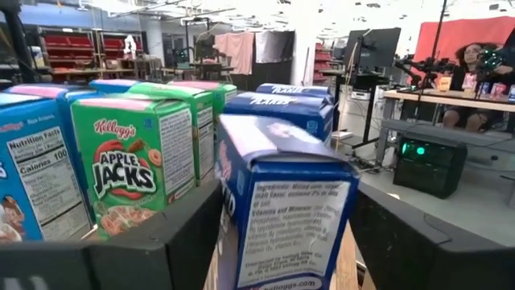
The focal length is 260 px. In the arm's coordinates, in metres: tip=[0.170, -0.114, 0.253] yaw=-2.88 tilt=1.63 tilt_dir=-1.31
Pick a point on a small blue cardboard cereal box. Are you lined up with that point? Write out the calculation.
Small blue cardboard cereal box: at (282, 200)
Spot straight below the gripper: (284, 190)
Gap right in the image ≈ -0.003 m
Gap up in the image ≈ -0.027 m
Image right, in the arm's axes = (cos(yaw), sin(yaw)) = (cos(-2.88), sin(-2.88)) = (-0.966, -0.259)
Image up, in the arm's axes = (-sin(yaw), cos(yaw)) = (0.259, -0.966)
Move = gap right × image right + gap up × image up = -0.003 × (-0.966, -0.259) + (-0.027) × (0.259, -0.966) = (-0.004, 0.027) m
New position = tip + move = (0.170, -0.114) + (-0.004, 0.027) = (0.166, -0.087) m
Distance to move = √((-0.004)² + 0.027²) = 0.027 m
Lined up (within 0.02 m)? 0.027 ≥ 0.02, so no
